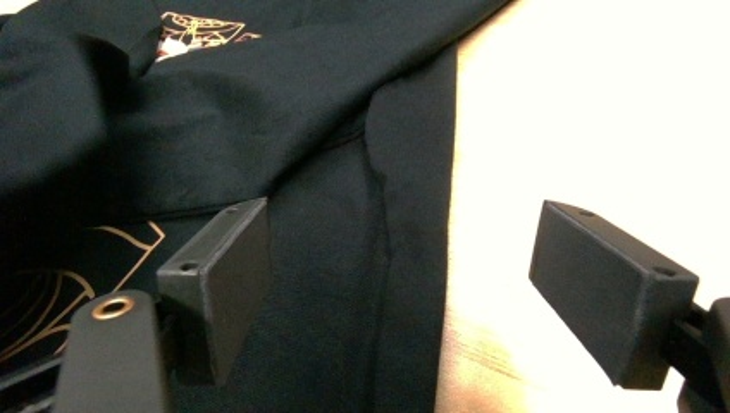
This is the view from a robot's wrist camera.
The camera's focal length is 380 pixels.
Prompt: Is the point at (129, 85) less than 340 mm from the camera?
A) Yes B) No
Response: A

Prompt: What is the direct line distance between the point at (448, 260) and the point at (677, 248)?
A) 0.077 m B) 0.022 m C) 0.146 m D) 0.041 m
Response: A

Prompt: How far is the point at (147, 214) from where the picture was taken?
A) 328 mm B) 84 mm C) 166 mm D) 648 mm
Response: C

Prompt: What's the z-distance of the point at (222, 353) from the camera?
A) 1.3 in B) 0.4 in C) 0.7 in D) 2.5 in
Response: D

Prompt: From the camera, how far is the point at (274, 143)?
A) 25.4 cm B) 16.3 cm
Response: B

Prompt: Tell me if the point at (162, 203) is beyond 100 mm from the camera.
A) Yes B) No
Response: A

